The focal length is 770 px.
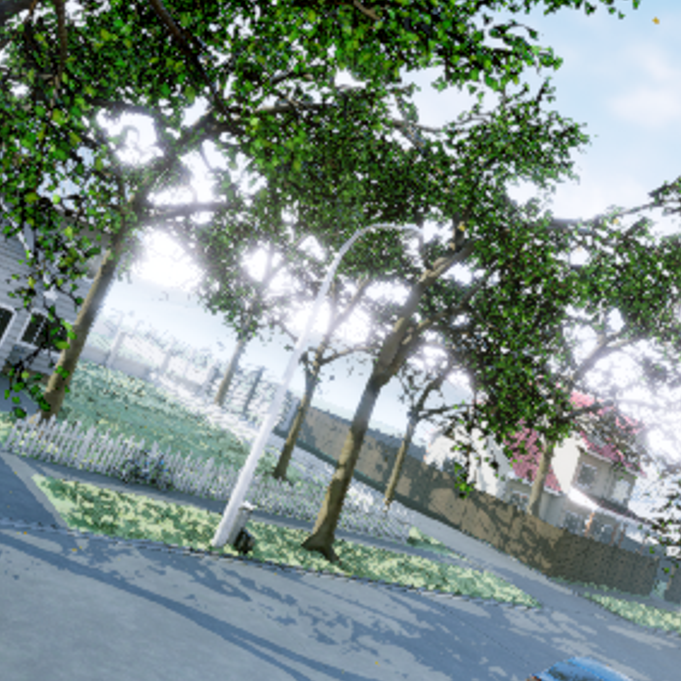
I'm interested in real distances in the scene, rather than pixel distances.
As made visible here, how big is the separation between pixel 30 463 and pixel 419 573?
12695 mm

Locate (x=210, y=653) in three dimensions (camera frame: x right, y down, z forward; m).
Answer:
(-2.07, 4.84, 13.46)

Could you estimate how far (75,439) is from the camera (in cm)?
2050

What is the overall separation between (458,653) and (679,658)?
16671mm

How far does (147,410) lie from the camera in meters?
34.9

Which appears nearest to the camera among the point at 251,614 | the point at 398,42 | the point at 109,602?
the point at 398,42

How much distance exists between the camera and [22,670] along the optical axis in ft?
34.5

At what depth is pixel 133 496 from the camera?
20.1 metres

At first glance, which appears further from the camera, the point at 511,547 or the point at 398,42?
the point at 511,547

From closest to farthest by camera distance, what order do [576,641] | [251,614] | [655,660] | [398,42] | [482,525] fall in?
[398,42] → [251,614] → [576,641] → [655,660] → [482,525]

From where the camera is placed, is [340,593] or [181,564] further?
[340,593]

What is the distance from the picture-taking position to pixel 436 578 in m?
26.4

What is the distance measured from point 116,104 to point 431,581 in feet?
58.1

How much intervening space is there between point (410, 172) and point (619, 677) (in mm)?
12633

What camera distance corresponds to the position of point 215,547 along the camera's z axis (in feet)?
63.5

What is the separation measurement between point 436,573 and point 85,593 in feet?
52.1

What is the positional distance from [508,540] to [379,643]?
80.6 ft

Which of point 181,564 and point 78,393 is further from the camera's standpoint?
point 78,393

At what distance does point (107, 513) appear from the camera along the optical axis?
59.8 feet

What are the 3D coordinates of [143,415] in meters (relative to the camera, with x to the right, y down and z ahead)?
(-8.10, 2.77, 32.78)

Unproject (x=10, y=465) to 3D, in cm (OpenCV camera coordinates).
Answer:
(-751, 267, 1840)

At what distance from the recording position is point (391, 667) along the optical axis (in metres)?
16.5

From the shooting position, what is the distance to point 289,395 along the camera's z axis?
2105 inches
